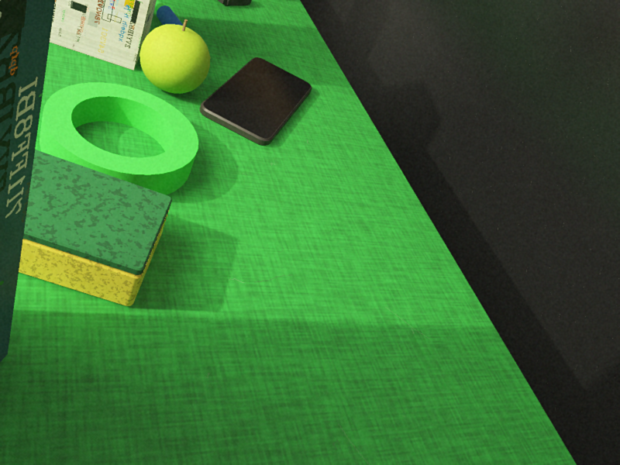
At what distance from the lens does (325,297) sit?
46.0 centimetres

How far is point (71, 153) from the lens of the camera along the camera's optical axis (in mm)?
435

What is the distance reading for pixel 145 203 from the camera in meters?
0.41

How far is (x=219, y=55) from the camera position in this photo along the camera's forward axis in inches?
26.46

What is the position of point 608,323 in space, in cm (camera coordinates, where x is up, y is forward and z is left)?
(-8.9, 62.2, -29.2)

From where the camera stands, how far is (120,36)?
564 millimetres

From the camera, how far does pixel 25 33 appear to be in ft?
0.68

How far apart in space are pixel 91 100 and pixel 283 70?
9.79 inches

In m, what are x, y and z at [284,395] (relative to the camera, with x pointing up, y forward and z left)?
(-0.098, 0.383, 0.015)

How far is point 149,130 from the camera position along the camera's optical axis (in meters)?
0.52

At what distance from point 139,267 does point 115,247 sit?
0.064ft

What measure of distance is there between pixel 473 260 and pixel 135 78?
46.0cm

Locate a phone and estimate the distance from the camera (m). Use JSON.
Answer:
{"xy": [256, 101], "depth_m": 0.614}

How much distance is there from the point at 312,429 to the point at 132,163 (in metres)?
0.22

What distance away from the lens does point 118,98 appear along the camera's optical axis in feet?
1.65

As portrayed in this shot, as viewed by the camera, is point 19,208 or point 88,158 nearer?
point 19,208

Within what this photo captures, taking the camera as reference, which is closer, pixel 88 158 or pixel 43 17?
pixel 43 17

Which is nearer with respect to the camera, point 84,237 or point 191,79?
point 84,237
